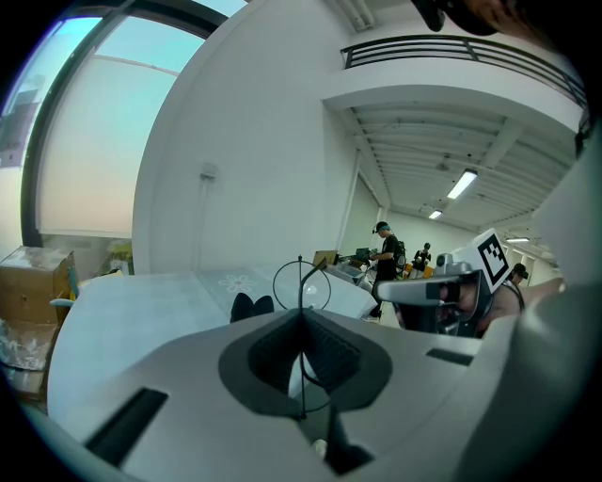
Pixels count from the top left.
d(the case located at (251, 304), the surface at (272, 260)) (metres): 0.81
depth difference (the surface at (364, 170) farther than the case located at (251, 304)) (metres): 2.13
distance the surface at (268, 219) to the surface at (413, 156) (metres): 2.54
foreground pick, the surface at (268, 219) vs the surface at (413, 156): surface at (268, 219)
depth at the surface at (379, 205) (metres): 4.41
